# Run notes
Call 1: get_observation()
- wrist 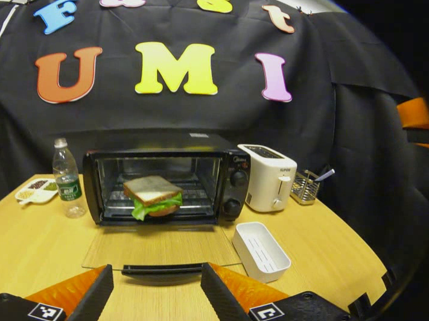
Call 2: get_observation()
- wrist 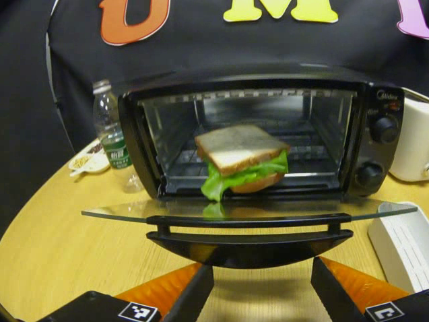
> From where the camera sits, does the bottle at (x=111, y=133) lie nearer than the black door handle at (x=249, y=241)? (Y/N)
N
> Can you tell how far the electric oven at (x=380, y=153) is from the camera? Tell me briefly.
Maybe 19.6cm.
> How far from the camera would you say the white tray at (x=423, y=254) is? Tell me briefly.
Somewhere near 12.1cm.
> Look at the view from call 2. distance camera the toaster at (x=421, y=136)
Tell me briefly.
It's 20.0cm away.
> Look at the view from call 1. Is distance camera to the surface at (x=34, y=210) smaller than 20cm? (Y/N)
N
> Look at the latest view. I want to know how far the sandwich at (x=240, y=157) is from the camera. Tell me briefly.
The camera is 24.1cm from the sandwich at (x=240, y=157).
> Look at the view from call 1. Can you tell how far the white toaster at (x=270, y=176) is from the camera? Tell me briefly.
That's 45.9cm.
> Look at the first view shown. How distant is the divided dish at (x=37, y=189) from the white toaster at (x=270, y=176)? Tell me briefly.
The distance is about 67.6cm.
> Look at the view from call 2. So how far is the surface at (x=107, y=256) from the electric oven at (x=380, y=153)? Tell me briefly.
approx 38.6cm
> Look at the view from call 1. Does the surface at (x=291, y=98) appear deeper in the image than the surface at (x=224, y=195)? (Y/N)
Y
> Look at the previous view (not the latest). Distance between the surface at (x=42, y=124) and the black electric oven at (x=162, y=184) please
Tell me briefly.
I'd say 62.8cm.
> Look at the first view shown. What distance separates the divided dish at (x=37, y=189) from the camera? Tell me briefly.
It's about 39.7cm away.
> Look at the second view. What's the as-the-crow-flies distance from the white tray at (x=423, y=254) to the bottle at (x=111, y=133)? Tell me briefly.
I get 45.4cm.
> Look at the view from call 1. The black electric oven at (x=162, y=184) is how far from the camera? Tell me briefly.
The black electric oven at (x=162, y=184) sits about 40.1cm away.
